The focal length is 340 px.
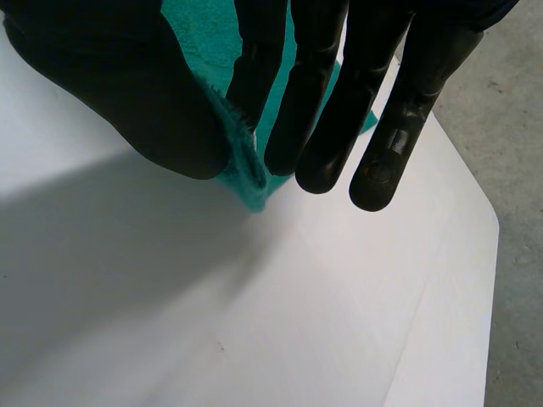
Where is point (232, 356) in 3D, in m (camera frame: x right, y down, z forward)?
(-0.019, 0.085, 0.182)

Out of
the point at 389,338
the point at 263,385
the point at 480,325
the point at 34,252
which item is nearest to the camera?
the point at 34,252

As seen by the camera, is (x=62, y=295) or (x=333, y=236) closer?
(x=62, y=295)

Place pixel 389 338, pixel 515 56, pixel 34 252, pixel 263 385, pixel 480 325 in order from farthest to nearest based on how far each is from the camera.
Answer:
1. pixel 515 56
2. pixel 480 325
3. pixel 389 338
4. pixel 263 385
5. pixel 34 252

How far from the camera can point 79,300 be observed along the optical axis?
0.15 metres

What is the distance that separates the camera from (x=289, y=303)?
0.22m

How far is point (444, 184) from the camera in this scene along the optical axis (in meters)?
0.52

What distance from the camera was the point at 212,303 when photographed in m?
0.19

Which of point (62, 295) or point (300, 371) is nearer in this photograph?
point (62, 295)

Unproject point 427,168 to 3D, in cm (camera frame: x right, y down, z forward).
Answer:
(23.7, -4.9, 49.7)

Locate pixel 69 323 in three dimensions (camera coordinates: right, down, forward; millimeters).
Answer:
(-85, 52, 141)

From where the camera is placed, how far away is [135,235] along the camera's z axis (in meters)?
0.17

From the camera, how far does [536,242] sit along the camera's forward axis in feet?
2.14

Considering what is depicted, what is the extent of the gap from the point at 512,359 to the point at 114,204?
96.4 centimetres

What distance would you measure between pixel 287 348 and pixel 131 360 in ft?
0.31

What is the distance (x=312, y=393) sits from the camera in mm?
209

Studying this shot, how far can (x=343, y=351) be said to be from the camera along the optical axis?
23.9cm

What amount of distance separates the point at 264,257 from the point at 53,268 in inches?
4.68

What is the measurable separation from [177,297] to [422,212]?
345mm

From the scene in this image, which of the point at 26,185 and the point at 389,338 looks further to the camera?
the point at 389,338

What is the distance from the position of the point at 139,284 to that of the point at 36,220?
54 millimetres

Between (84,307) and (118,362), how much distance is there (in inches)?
1.14

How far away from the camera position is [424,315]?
0.33 meters
